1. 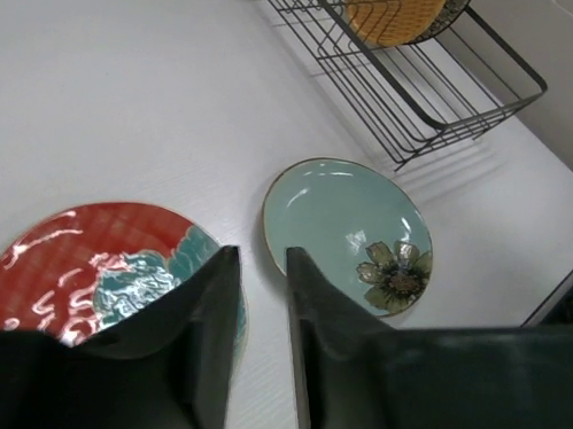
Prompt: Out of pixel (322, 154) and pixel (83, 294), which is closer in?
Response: pixel (83, 294)

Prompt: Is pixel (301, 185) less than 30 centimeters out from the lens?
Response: nope

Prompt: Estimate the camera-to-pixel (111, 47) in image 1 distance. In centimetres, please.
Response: 54.8

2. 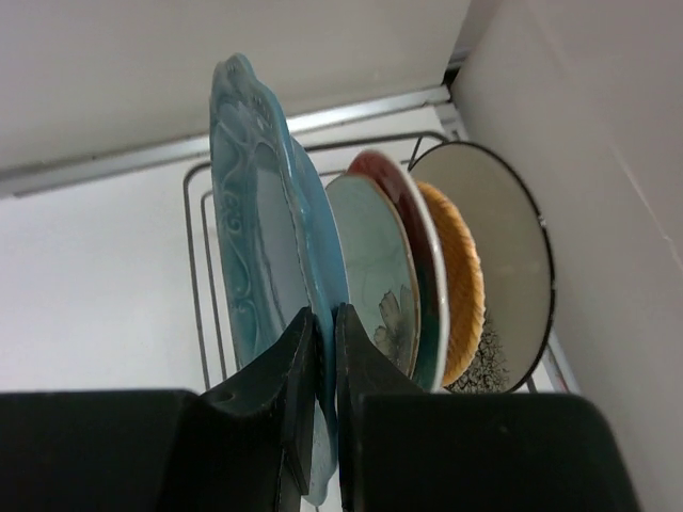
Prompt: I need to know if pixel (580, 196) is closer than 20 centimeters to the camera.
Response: nope

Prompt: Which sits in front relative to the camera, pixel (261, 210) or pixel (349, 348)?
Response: pixel (349, 348)

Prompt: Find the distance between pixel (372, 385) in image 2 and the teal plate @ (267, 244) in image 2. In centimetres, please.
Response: 12.5

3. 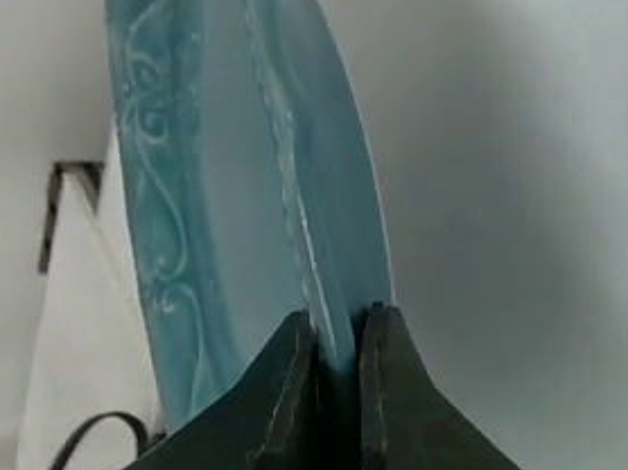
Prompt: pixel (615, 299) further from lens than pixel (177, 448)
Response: yep

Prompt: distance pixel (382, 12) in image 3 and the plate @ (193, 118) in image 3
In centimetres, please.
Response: 9.8

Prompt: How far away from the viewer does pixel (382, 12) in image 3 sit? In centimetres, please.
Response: 27.4

